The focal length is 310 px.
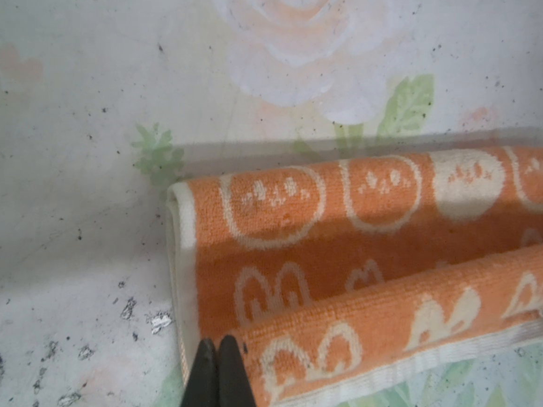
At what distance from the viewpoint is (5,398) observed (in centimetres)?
11.9

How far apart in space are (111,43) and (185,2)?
0.037 metres

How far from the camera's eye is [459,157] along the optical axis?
19.0 cm

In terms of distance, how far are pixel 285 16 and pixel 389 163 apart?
0.086 metres

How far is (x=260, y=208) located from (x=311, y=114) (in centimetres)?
5.8

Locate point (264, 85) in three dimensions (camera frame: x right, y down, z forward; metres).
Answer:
(-0.004, -0.054, 0.152)

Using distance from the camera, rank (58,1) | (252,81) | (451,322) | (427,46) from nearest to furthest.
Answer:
(58,1), (252,81), (451,322), (427,46)

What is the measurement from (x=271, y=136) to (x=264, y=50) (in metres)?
0.039

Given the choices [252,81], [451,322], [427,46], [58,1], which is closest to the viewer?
[58,1]

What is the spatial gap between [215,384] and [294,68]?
13.4cm

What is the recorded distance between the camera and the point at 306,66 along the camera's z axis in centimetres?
16.1

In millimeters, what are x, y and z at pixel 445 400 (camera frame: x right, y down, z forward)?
(110, 120, 240)

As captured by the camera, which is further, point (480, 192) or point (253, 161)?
point (480, 192)

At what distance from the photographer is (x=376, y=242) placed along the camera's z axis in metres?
0.172

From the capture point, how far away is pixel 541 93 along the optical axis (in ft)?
0.804

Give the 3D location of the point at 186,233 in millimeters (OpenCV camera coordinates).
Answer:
(-35, 11, 126)

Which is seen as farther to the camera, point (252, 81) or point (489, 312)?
point (489, 312)

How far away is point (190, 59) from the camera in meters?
0.134

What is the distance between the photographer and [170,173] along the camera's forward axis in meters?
0.137

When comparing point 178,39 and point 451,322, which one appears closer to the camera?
point 178,39

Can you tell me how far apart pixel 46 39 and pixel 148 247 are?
90mm

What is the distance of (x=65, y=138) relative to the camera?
11.5 centimetres

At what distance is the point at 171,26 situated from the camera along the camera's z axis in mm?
129
